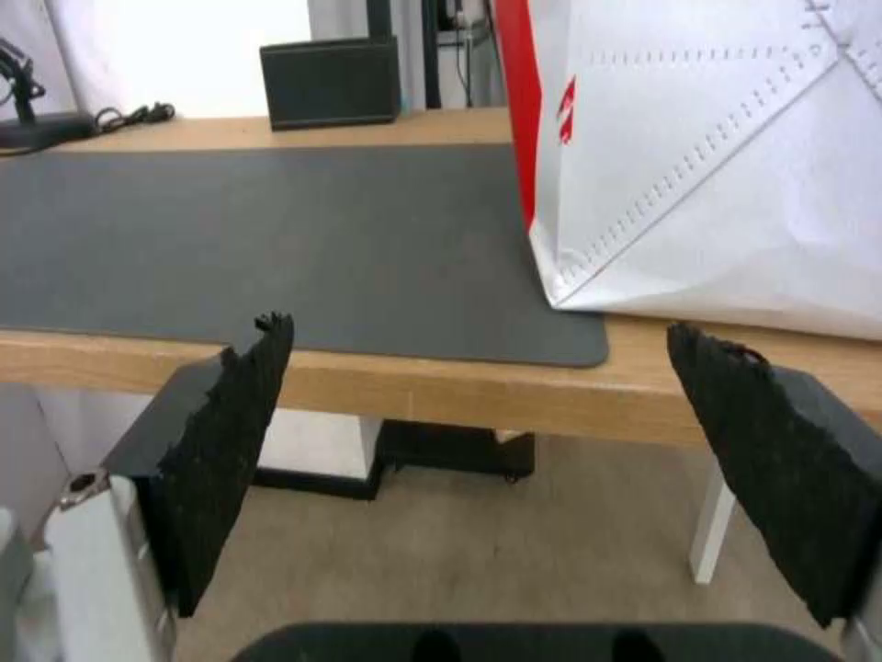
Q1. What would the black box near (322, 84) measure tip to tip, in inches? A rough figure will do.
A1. 8 inches

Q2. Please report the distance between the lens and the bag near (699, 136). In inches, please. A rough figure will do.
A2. 8 inches

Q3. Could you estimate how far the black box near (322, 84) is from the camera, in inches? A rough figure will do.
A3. 28 inches

